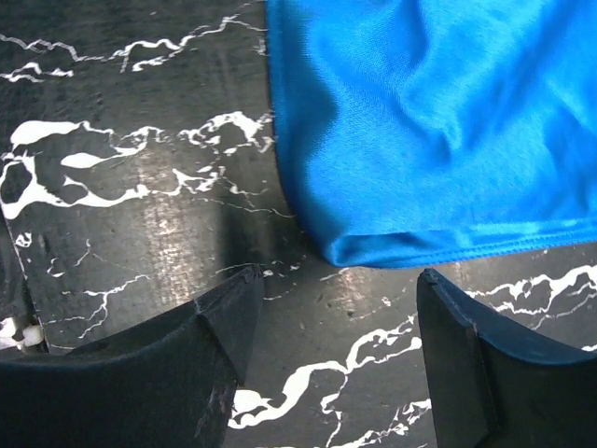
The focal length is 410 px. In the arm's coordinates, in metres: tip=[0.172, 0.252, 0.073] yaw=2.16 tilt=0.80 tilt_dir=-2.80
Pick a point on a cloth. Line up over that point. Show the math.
Cloth: pixel (484, 119)
Spot straight below the gripper: (313, 251)
Gap right in the picture: about 0.088 m
Gap up in the picture: about 0.067 m
Picture right, in the arm's axes = (cos(yaw), sin(yaw)) = (cos(2.16), sin(2.16)) = (-0.556, 0.831)
Picture up, in the arm's axes = (-sin(yaw), cos(yaw)) = (-0.831, -0.556)
Move = gap right * picture right + gap up * picture up = 0.088 * (-0.556, 0.831) + 0.067 * (-0.831, -0.556) = (-0.105, 0.036) m
New position = tip + move = (0.172, 0.252) + (-0.105, 0.036) = (0.067, 0.288) m
Length of the move = sqrt((-0.105)^2 + 0.036^2) = 0.111 m
Lined up before moving (within 0.02 m)? 0.111 >= 0.02, so no
